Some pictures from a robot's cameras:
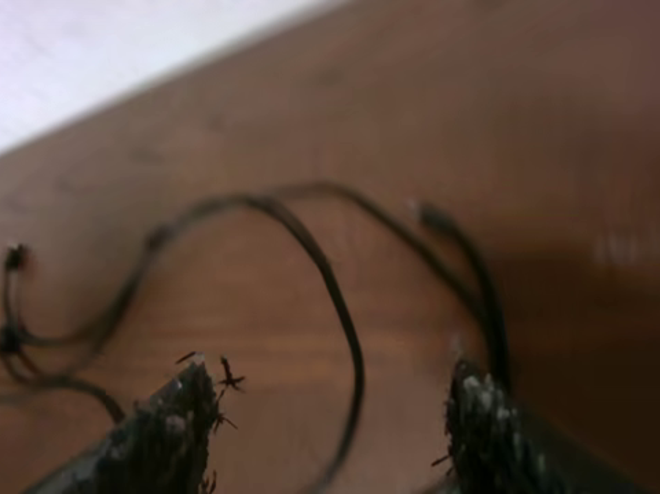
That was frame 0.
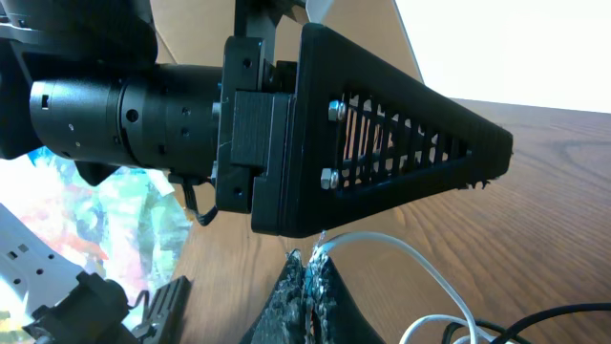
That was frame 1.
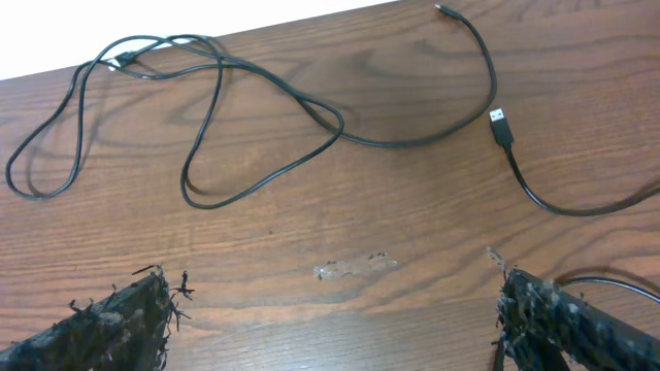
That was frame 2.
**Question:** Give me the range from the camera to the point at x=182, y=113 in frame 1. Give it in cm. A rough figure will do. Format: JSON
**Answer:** {"answer_cm": 13}

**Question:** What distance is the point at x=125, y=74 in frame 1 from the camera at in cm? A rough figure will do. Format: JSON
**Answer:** {"answer_cm": 14}

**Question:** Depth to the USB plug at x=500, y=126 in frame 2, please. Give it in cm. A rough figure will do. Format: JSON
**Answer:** {"answer_cm": 34}

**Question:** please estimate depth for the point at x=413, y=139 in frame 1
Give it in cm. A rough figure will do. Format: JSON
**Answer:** {"answer_cm": 10}

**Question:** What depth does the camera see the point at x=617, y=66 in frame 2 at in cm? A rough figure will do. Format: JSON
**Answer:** {"answer_cm": 35}

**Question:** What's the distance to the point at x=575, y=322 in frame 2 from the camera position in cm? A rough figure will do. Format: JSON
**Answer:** {"answer_cm": 7}

